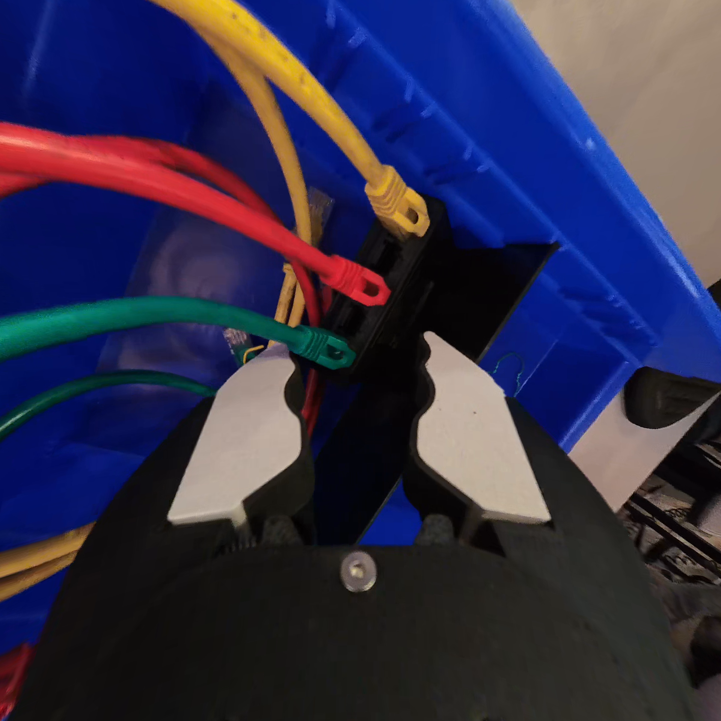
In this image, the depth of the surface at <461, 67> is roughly 6.7 centimetres.
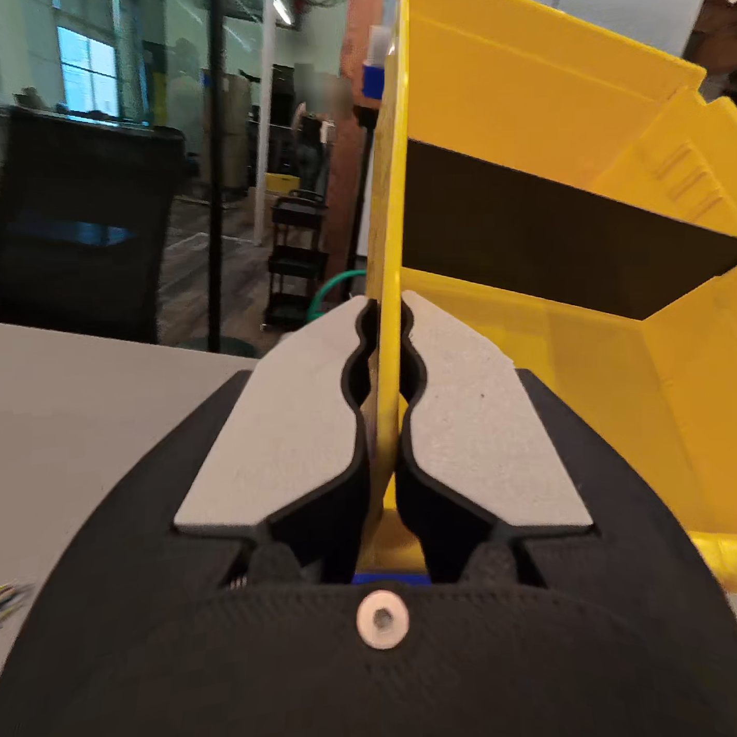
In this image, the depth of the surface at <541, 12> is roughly 22.0 centimetres.
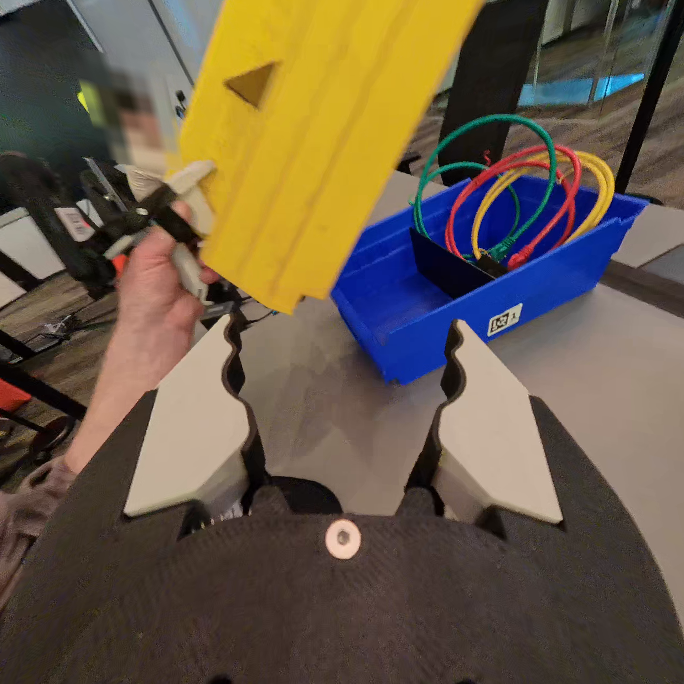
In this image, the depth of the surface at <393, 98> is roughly 18.2 centimetres.
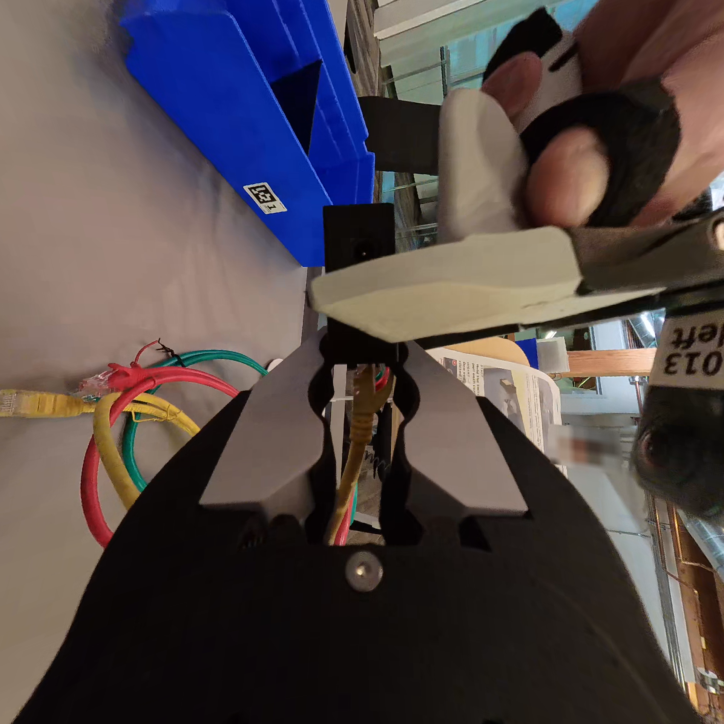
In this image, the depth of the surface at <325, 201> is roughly 31.6 centimetres.
